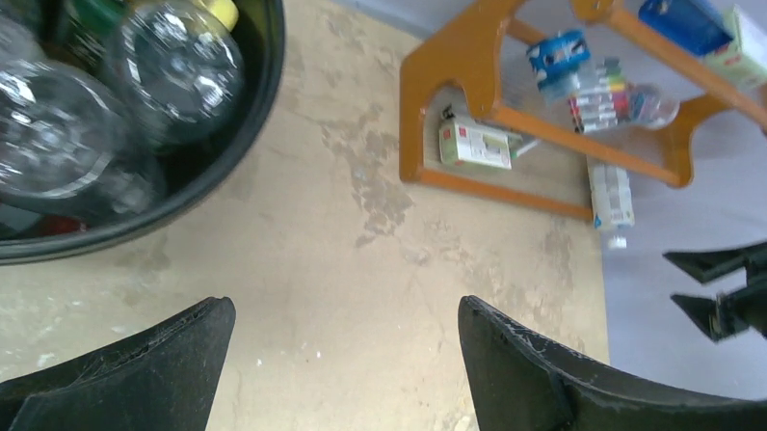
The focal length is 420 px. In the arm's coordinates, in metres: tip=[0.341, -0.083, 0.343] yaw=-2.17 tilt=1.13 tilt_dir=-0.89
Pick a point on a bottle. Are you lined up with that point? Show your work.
Bottle: at (50, 156)
Spot straight below the gripper: (186, 315)
Gap right in the picture ≈ -0.098 m
Gap up in the picture ≈ 0.057 m
Picture right, in the arm's axes = (cos(yaw), sin(yaw)) = (cos(-2.17), sin(-2.17)) = (-0.564, -0.826)
Picture up, in the arm's axes = (-sin(yaw), cos(yaw)) = (0.826, -0.564)
Move = gap right × picture right + gap up × picture up = -0.098 × (-0.564, -0.826) + 0.057 × (0.826, -0.564) = (0.102, 0.049) m
Goal = tip + move = (0.341, -0.083) + (0.102, 0.049) = (0.443, -0.034) m
Distance to move = √(0.102² + 0.049²) = 0.113 m
Lined up (within 0.02 m)? 0.113 ≥ 0.02, so no
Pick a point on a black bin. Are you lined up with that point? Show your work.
Black bin: at (229, 145)
Spot straight below the gripper: (186, 315)
Gap right in the picture ≈ -0.030 m, after correcting for the viewing angle (in raw pixels, the point is right of the landing spot)
Gap up in the picture ≈ 0.076 m
Picture right, in the arm's axes = (cos(yaw), sin(yaw)) = (cos(-2.17), sin(-2.17)) = (-0.564, -0.826)
Picture up, in the arm's axes = (-sin(yaw), cos(yaw)) = (0.826, -0.564)
Move = gap right × picture right + gap up × picture up = -0.030 × (-0.564, -0.826) + 0.076 × (0.826, -0.564) = (0.080, -0.018) m
Goal = tip + move = (0.341, -0.083) + (0.080, -0.018) = (0.421, -0.101) m
Distance to move = √(0.080² + (-0.018)²) = 0.082 m
Lined up (within 0.02 m)? 0.082 ≥ 0.02, so no
